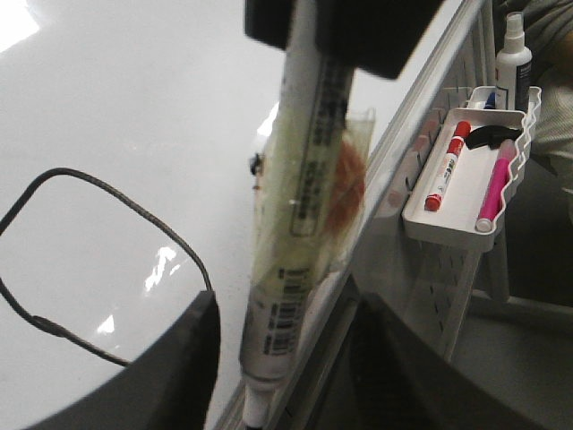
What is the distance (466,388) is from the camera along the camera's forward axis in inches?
2.90

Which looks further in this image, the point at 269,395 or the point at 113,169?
the point at 113,169

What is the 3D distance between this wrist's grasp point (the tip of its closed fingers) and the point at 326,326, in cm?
13.0

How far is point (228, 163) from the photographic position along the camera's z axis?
0.774 feet

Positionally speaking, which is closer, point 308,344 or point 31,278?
point 31,278

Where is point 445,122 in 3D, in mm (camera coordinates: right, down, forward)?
(192, -90, 536)

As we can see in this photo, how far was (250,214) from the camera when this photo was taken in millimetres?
230

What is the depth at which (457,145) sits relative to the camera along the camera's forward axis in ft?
1.681

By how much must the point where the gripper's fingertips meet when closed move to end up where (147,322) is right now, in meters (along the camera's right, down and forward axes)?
(-0.059, 0.020, 0.072)

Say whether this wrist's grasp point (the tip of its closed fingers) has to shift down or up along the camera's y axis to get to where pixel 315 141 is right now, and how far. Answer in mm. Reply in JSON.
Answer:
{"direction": "up", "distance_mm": 44}

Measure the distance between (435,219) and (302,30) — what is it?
39.6 cm

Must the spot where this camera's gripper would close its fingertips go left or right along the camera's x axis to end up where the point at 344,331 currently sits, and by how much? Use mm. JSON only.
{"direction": "right", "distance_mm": 35}

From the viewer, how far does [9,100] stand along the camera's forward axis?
0.195 metres

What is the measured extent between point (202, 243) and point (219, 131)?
6.5 cm

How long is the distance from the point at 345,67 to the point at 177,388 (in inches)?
2.50

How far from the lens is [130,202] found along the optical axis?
0.202 metres

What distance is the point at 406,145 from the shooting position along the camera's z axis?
299 mm

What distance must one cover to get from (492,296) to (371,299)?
1.097m

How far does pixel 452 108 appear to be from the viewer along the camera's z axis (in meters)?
0.562

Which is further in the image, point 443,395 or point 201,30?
point 201,30

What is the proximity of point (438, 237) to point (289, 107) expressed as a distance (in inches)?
14.97

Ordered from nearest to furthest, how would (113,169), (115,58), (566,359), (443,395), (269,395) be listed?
(443,395) → (269,395) → (113,169) → (115,58) → (566,359)

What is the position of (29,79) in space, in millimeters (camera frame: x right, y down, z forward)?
(-117, -54, 203)

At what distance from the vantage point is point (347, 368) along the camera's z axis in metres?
0.284

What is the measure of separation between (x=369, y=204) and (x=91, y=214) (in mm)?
153

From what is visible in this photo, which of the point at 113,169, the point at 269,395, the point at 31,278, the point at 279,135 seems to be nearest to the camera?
the point at 279,135

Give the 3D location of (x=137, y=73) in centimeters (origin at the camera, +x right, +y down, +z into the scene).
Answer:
(-7.7, -6.4, 23.0)
